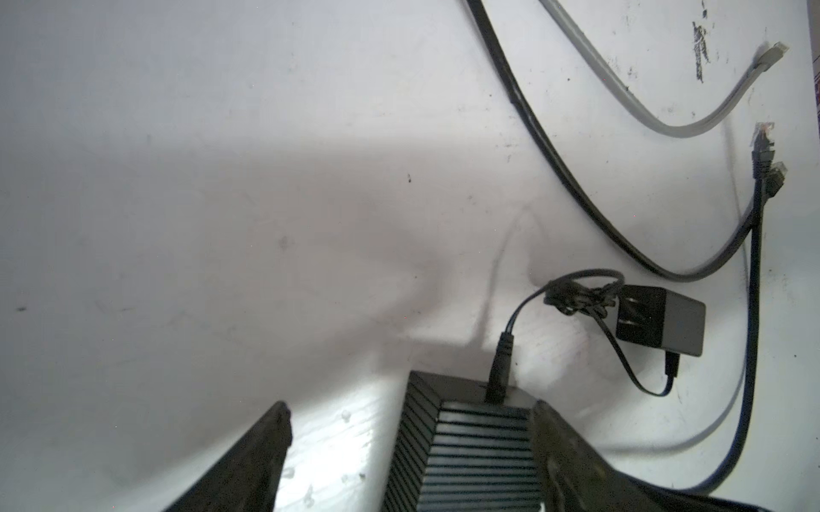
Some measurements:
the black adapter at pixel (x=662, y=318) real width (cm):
3.3
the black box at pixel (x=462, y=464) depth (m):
0.114
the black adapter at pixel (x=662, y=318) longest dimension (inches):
2.2
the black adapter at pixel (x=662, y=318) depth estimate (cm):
17.1
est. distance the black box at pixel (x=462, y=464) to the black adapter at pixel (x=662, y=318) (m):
0.147
